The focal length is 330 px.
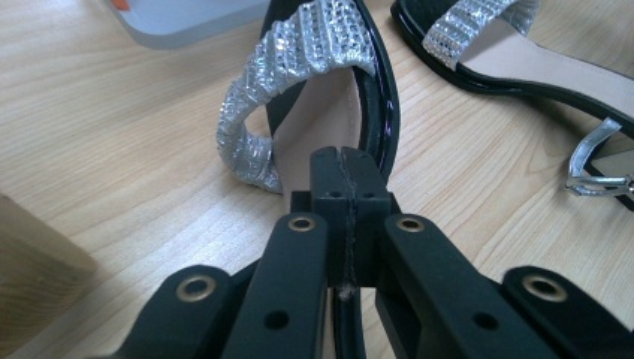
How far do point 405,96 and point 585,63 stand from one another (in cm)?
13.8

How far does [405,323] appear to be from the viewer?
7.2cm

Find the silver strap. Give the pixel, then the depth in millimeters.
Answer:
[299,51], 107 millimeters

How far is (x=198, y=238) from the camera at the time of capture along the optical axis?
0.165m

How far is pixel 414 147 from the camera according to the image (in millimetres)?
217

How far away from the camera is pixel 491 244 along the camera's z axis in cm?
19.6

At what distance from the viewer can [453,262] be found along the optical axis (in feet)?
0.212

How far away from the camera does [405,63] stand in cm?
25.1

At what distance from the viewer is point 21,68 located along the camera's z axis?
18.6 cm

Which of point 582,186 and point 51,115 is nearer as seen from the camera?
point 51,115

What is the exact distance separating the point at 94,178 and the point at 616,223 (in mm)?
328

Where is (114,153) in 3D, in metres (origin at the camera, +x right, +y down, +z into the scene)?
(-0.110, -0.014, 0.176)

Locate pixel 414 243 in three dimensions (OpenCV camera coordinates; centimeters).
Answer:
(2.2, 1.4, 7.1)

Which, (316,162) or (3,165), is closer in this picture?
(316,162)

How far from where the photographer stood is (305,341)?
0.048 metres

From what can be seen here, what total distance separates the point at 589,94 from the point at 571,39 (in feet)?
0.453

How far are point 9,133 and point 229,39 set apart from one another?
0.450ft

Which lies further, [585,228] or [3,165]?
[585,228]
